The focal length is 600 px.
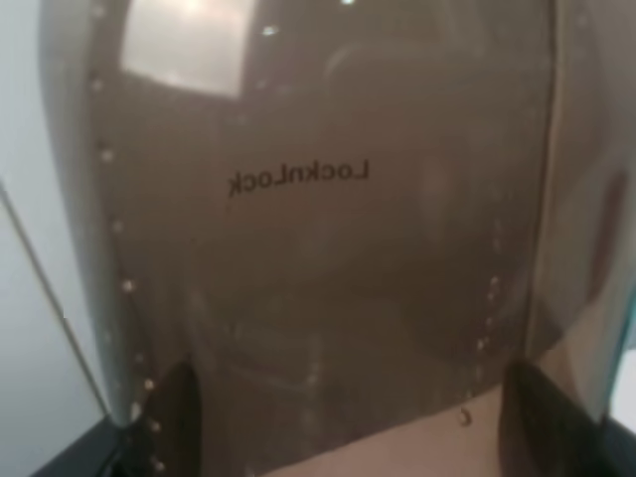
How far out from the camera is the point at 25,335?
1.378 feet

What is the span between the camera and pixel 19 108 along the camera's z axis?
35.5 cm

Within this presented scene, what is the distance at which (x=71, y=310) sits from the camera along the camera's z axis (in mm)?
420

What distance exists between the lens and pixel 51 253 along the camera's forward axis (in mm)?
399

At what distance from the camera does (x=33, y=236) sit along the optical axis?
392 mm

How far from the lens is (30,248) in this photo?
39.5 cm
